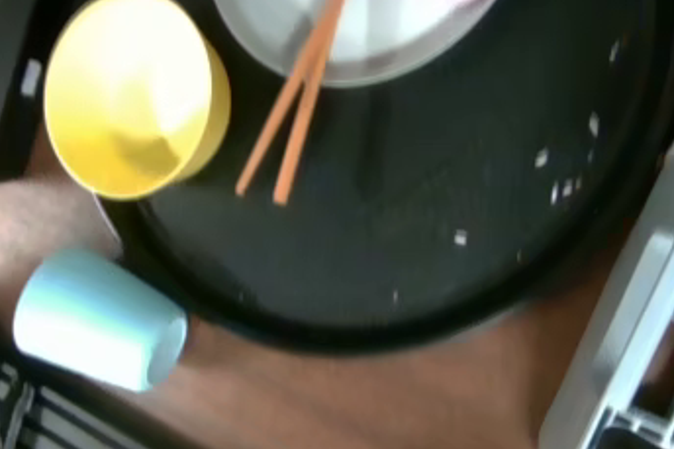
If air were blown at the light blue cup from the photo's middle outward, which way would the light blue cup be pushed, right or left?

left

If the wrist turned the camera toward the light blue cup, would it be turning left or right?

left

